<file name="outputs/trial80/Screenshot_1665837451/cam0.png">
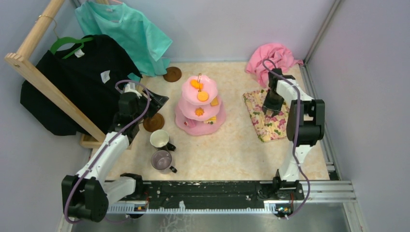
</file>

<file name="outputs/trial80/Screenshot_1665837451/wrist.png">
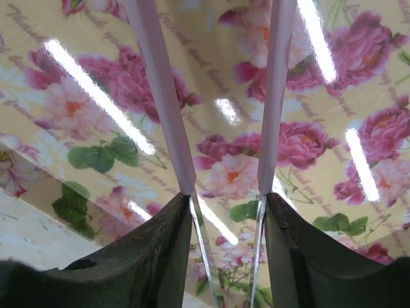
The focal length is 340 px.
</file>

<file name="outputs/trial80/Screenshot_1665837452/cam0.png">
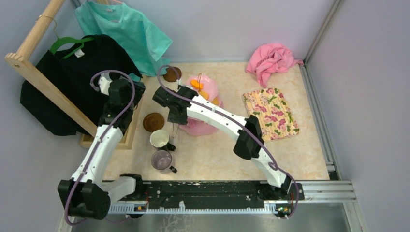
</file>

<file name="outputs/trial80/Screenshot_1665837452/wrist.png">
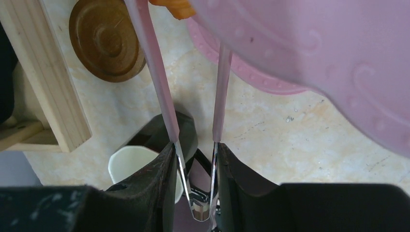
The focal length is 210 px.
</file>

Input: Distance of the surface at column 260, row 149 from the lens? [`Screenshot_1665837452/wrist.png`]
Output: 30.1 cm.
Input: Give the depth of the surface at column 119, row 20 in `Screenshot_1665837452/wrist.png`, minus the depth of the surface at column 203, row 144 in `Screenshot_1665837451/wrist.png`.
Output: 9.3 cm.
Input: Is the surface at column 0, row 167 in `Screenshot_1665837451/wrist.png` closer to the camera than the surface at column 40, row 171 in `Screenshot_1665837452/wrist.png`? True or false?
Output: True.
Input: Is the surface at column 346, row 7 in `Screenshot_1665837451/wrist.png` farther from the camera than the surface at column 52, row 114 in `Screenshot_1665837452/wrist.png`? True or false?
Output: False.
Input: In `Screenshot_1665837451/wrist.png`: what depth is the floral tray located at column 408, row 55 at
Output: 13.2 cm.
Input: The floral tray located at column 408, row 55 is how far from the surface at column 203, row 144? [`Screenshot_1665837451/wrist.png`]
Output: 9.7 cm.
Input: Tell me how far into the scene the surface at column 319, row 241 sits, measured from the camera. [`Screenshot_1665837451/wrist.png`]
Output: 8.8 cm.
